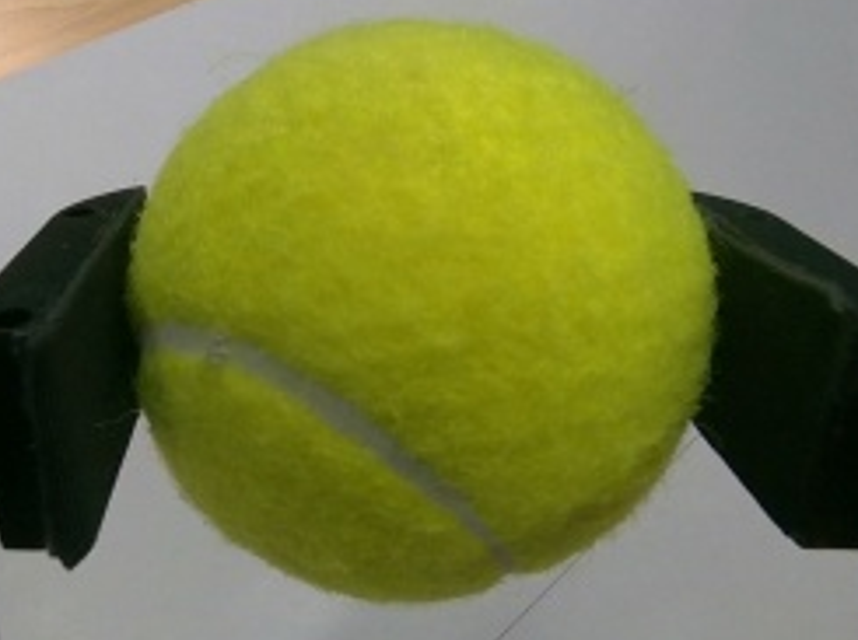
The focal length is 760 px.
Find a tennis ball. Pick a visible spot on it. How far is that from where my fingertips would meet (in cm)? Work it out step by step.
Where the fingertips would meet: at (390, 275), depth ≈ 10.8 cm
Tennis ball: at (421, 267), depth ≈ 7.2 cm
Ahead = object depth - fingertip depth = 7.2 - 10.8 = -3.6 cm
Right of the fingertips ≈ 0.1 cm
Down from the fingertips ≈ 0.1 cm
Total distance = √(ahead² + right² + down²) = √((-3.6)² + 0.1² + 0.1²) = 3.6 cm
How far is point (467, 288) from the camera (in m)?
0.072
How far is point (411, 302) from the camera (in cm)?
7.2
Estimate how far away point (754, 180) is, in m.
0.338
